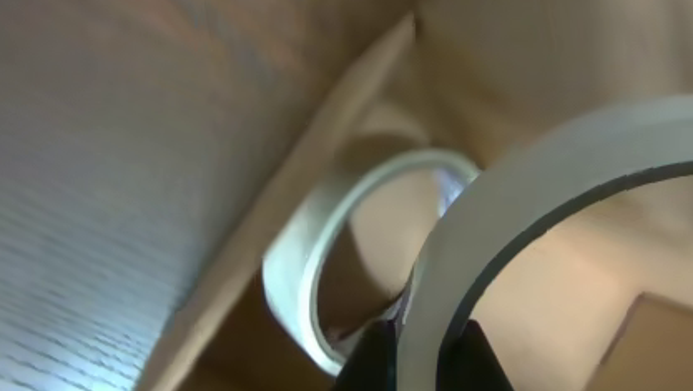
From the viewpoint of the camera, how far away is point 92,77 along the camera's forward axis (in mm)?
216

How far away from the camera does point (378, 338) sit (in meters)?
0.086

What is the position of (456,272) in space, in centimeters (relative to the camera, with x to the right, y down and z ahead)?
(1.7, 1.2, 8.3)

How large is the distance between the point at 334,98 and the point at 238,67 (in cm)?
4.1

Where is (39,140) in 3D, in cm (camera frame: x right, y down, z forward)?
(-11.3, -2.1, 21.5)

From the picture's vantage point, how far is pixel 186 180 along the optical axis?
0.226 meters

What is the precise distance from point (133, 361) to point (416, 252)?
0.122 m

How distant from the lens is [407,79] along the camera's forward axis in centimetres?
22.8

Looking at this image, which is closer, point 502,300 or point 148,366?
point 148,366

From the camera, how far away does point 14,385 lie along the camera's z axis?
22.3 cm

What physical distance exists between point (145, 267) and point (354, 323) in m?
0.088

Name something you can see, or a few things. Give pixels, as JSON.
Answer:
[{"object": "tape roll", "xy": [663, 133]}]

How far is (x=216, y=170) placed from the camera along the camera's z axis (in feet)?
0.745

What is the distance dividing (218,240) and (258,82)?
67 millimetres

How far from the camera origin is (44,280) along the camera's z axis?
0.221 meters

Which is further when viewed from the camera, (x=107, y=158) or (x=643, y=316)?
(x=643, y=316)

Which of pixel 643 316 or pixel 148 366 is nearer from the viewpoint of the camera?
pixel 148 366

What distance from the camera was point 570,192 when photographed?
7.8 cm
